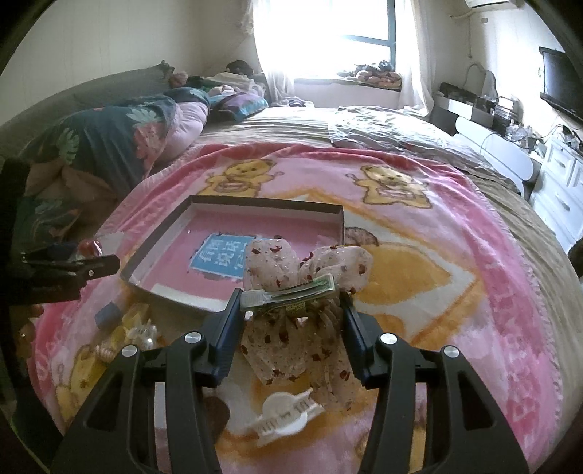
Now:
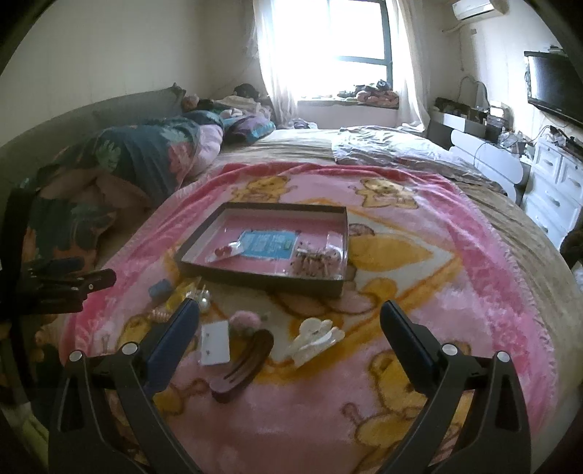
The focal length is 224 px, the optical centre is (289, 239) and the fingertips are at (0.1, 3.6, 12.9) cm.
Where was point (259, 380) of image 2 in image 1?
[214, 454]
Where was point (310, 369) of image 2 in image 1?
[279, 447]
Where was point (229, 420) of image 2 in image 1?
out of view
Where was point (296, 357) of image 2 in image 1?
[261, 430]
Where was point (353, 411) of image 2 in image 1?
out of view
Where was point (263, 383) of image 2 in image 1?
[219, 458]
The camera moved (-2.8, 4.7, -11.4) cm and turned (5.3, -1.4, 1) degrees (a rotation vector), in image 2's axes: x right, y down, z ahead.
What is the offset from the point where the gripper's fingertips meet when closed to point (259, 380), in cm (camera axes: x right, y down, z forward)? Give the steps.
Same point in image 1: (214, 454)
Lens distortion: too large to triangulate
Depth by eye ≈ 22.1 cm
Right of the camera ≈ -3.4 cm
Down from the camera ≈ 16.4 cm
Offset = (right, down, depth) - fingertips = (-3.4, 16.4, 22.1) - (0.1, 3.6, 12.9) = (-3.5, 12.8, 9.2) cm
Would closing now pinch that exact spot? no
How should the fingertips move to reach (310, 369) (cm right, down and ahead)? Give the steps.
Same point in image 1: (279, 447)
Lens distortion: too large to triangulate
Depth by eye ≈ 23.2 cm
Right of the camera ≈ 2.5 cm
Down from the camera ≈ 15.3 cm
Offset = (right, down, depth) - fingertips = (2.5, 15.3, 23.2) - (0.1, 3.6, 12.9) = (2.4, 11.7, 10.3) cm
Would closing now pinch that exact spot? no
